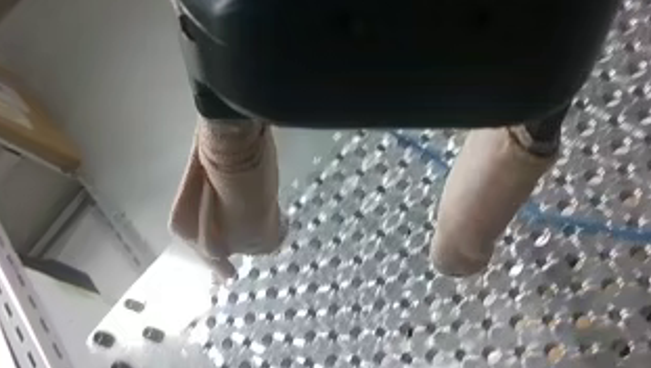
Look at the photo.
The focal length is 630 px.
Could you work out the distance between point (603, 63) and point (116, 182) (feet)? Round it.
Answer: 5 ft
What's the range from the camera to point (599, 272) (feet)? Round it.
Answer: 1 ft
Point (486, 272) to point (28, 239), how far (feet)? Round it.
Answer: 5 ft
